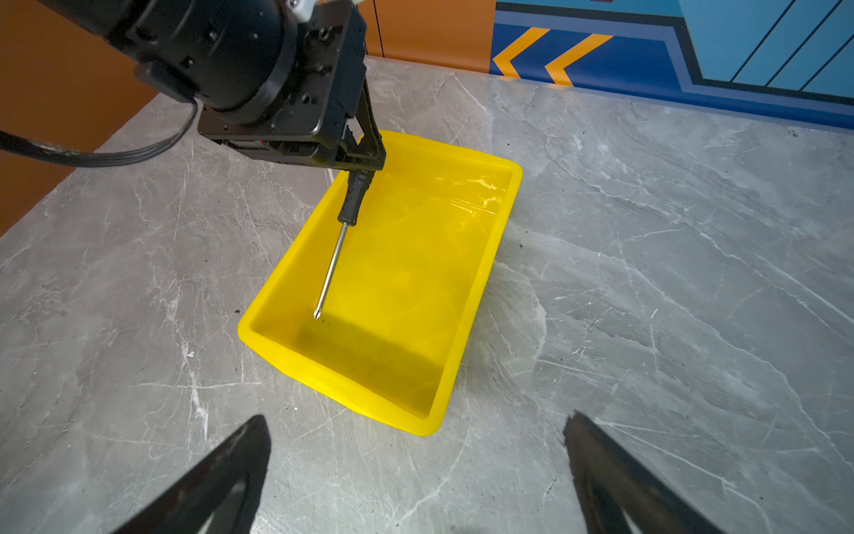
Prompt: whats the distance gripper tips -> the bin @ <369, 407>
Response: 128 mm

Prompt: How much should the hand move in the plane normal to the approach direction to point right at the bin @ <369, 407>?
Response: left by 36 mm, then down by 90 mm

